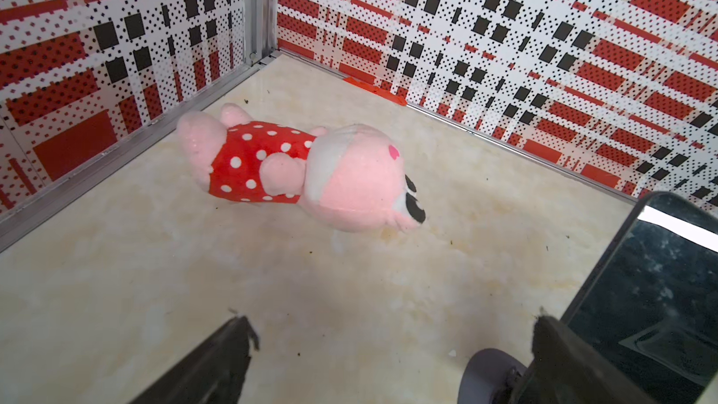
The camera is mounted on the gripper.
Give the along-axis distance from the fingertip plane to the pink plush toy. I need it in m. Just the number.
0.143
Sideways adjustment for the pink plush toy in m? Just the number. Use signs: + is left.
0.040
